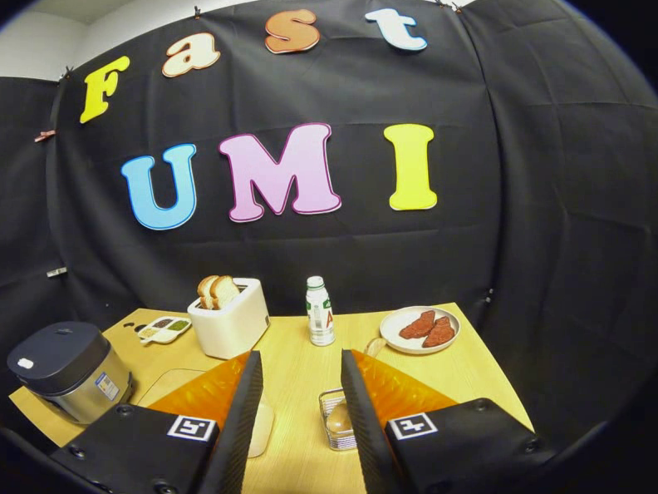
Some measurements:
[request] Which one is closer up, the surface at [422, 378] or the surface at [497, 252]?
[reply] the surface at [422, 378]
[request] Estimate the camera's range to the surface at [454, 154]. In inches, please.
[reply] 30.8 inches
[request] The surface at [380, 163] — depth, in inches?
[reply] 31.4 inches
[request] If you measured from the camera, would the surface at [200, 298] or the surface at [269, 269] be closer?
[reply] the surface at [200, 298]
[request] Guess how far the surface at [98, 184] is from the lens. In inches, please.
[reply] 29.9 inches
[request] Length of the straight line joining the surface at [497, 252] and the surface at [380, 163], in inches?
[reply] 22.7 inches
[request] Distance between the surface at [269, 269] and the surface at [454, 154] please
In inches, please.
[reply] 30.5 inches
[request] If you measured straight from the surface at [98, 184] to the surface at [422, 378] with a ruler, what would you get, in inches?
[reply] 51.6 inches
